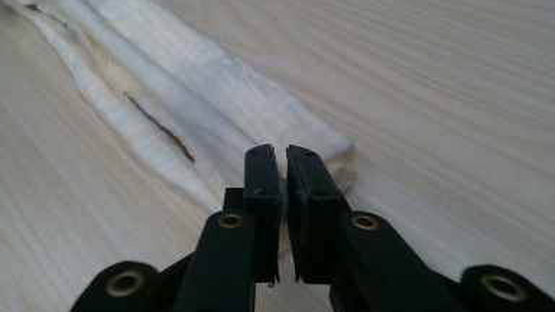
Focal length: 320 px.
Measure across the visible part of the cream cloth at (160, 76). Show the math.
Physical span ~ 7.4 cm
Edges: (118, 137), (194, 29)
Apparent span = sqrt((194 - 118)**2 + (137 - 29)**2) = 132 px
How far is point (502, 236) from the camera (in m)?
0.120
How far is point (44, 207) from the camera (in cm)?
15.0
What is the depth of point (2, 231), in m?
0.146
